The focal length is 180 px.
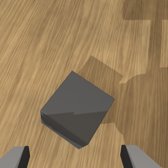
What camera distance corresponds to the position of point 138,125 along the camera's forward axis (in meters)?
0.207

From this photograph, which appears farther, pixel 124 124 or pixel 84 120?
pixel 124 124

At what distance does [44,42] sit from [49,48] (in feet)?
0.035

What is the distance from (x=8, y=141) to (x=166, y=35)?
25.5 centimetres

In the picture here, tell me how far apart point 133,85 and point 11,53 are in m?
0.155

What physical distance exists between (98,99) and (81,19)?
143 millimetres

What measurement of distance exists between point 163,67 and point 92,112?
0.479 ft

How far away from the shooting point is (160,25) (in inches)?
11.09

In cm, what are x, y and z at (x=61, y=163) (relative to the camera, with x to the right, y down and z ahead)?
(-2.2, 7.7, 17.5)

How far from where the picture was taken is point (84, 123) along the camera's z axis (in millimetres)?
148

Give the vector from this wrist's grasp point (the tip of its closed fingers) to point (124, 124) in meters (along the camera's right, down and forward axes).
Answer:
(0.051, 0.002, 0.085)

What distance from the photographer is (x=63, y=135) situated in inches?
6.71

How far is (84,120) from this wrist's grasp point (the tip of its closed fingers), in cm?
3.4

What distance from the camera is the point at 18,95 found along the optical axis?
0.637 feet

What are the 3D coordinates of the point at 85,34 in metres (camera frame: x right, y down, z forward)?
(0.003, -0.067, 0.246)

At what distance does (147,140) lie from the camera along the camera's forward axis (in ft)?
0.662

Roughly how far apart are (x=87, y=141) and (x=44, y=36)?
150 mm

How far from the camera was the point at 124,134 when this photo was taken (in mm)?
199

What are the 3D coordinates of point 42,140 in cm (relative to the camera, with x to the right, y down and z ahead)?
(-4.1, 5.7, 18.0)

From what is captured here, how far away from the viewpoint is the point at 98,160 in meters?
0.183

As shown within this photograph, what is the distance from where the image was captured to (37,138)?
0.180 meters
